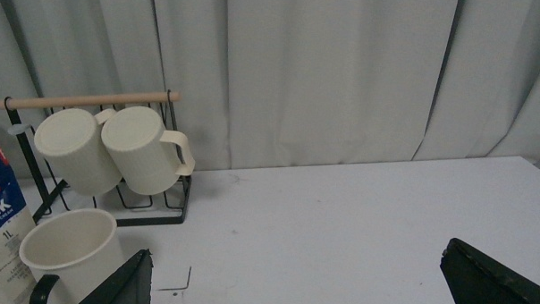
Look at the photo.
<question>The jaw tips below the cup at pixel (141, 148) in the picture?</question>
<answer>Yes</answer>
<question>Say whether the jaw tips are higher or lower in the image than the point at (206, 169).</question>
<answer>Lower</answer>
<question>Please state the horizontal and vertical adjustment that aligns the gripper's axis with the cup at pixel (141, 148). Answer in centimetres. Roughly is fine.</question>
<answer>Left 14 cm and down 12 cm</answer>
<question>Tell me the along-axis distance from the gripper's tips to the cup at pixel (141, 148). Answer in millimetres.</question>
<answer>302 mm</answer>
